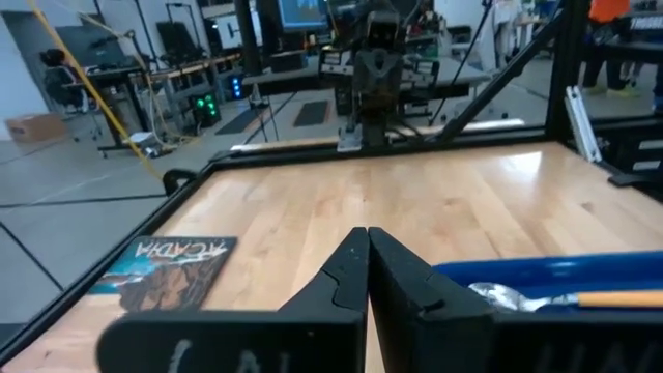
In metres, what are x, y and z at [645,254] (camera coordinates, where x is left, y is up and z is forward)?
(-0.309, -0.064, 0.330)

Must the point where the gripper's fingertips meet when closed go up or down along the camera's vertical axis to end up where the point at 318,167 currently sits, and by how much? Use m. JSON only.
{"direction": "up", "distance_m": 0.066}

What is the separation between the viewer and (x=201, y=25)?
16.949ft

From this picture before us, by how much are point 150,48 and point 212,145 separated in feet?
6.079

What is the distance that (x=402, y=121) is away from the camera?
72.9 centimetres

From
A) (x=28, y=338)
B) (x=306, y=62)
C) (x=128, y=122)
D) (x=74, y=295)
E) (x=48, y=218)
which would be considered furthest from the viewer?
(x=128, y=122)

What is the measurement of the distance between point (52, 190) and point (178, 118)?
1.697 m

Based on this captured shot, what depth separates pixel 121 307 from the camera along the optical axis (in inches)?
14.86

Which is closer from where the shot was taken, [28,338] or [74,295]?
[28,338]

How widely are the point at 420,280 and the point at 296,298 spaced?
26mm

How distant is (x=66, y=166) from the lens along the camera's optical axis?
408.5 centimetres

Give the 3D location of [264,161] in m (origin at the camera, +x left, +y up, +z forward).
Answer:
(0.155, 0.064, 0.750)

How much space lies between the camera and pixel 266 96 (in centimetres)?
114.3

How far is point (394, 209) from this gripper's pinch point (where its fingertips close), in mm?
412

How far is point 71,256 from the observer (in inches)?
86.04

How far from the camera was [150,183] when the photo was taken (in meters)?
3.196

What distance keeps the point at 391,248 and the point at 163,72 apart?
16.314ft

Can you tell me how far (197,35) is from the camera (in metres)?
5.075

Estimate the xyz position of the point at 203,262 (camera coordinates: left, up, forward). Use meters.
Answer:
(0.172, -0.096, 0.439)

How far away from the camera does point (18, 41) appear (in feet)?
16.115

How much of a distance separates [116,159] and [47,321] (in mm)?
4453

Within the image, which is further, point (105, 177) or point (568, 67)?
point (105, 177)

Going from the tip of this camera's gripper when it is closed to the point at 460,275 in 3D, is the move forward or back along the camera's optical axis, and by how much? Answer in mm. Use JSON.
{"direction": "forward", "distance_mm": 237}

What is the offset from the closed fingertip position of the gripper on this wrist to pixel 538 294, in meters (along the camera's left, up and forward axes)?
(-0.190, -0.084, 0.217)

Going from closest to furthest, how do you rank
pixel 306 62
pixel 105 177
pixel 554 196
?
pixel 554 196
pixel 306 62
pixel 105 177

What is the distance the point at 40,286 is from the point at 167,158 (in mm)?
2038

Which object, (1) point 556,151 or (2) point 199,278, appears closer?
(2) point 199,278
